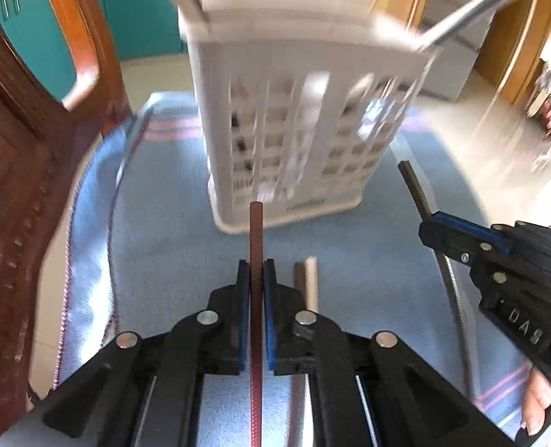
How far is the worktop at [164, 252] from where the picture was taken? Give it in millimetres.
191 millimetres.
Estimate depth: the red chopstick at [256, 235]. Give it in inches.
5.0 inches.
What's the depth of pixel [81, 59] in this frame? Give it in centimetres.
15.2 centimetres.
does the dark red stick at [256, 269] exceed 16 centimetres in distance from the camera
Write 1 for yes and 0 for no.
0
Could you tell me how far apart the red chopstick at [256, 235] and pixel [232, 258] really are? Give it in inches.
3.2 inches.
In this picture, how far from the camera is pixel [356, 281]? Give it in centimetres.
20.2 centimetres.
